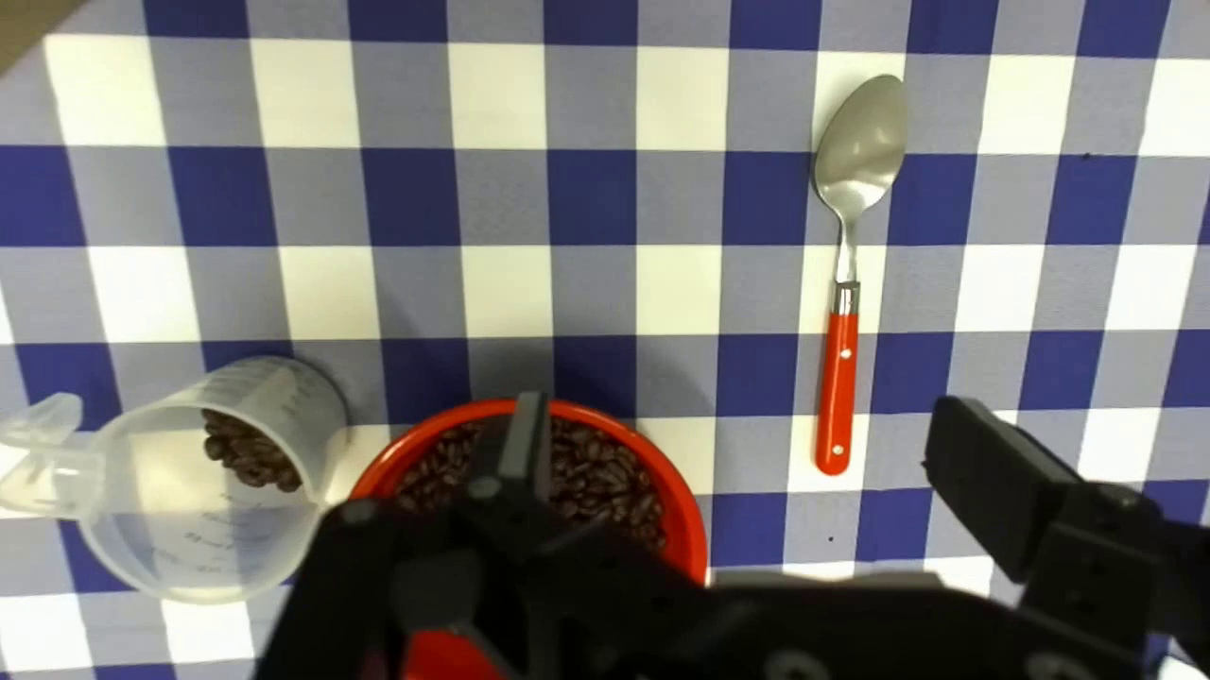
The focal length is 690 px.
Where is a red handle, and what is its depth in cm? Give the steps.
Location: (834, 433)
Edge pixels: (831, 474), (843, 314)
Size in the image = √((843 − 831)² + (474 − 314)²) = 160 px
Real size ≈ 8.5 cm
Distance = focal length × real size ÷ size in the image = 690 × 8.5 ÷ 160 = 36.7 cm
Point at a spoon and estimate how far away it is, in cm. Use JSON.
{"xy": [858, 157], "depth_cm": 31.9}
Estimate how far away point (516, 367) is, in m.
0.339
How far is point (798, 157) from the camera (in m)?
0.324
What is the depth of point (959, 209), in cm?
33.7
